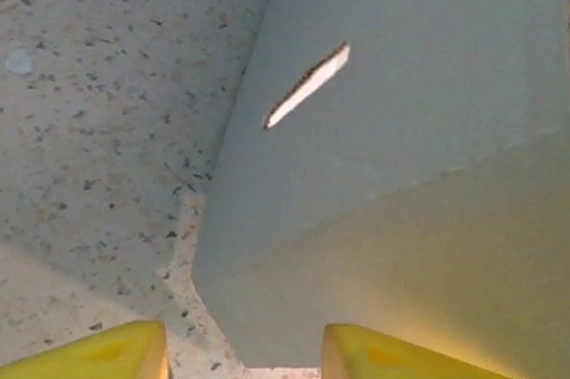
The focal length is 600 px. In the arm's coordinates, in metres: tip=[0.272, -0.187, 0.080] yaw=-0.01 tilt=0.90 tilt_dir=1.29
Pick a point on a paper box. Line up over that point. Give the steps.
Paper box: pixel (493, 191)
Where the gripper would land: (159, 364)
Error right in the image: about 0.010 m
Error up in the image: about 0.015 m
Image right, in the arm's axes = (cos(yaw), sin(yaw)) = (cos(-0.01), sin(-0.01)) = (1.000, -0.010)
Image up, in the arm's axes = (-sin(yaw), cos(yaw)) = (0.010, 1.000)
Move = error right * image right + error up * image up = 0.010 * (1.000, -0.010) + 0.015 * (0.010, 1.000) = (0.010, 0.015) m
Target = tip + move = (0.272, -0.187) + (0.010, 0.015) = (0.282, -0.172) m
Distance to move = sqrt(0.010^2 + 0.015^2) = 0.018 m
Already lined up (within 0.02 m)? 0.018 < 0.02, so yes
